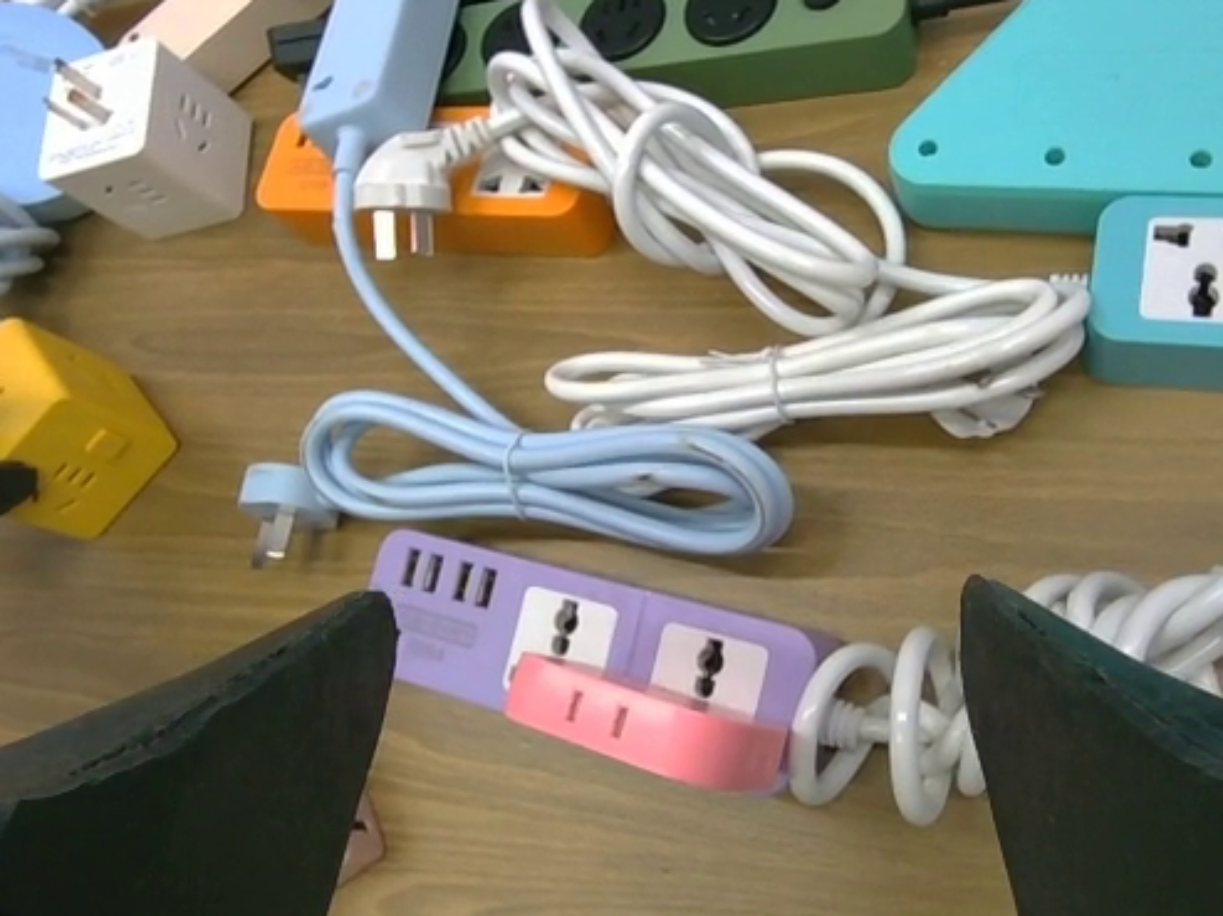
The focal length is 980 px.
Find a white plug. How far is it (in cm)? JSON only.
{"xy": [144, 139], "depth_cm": 40.7}
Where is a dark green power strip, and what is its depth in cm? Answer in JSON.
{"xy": [810, 21], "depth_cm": 35.5}
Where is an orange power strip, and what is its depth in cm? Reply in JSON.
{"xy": [508, 211], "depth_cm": 36.9}
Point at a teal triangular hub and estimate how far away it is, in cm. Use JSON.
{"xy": [1157, 70], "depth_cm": 30.2}
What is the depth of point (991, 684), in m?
0.132
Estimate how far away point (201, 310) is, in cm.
44.9
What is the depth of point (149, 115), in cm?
41.0
